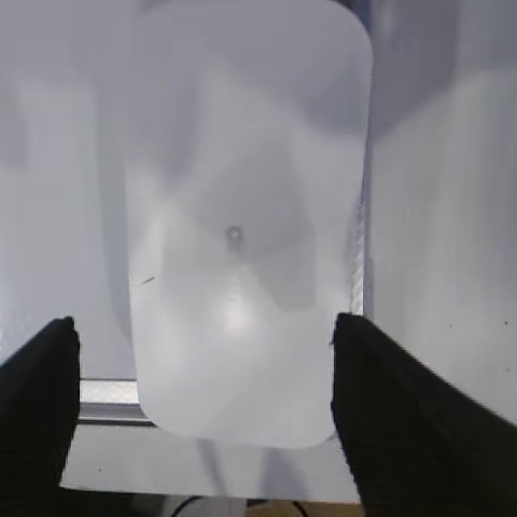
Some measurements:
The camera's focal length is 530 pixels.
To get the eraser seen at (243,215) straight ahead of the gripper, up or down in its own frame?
up

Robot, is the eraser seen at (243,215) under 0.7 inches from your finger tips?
no

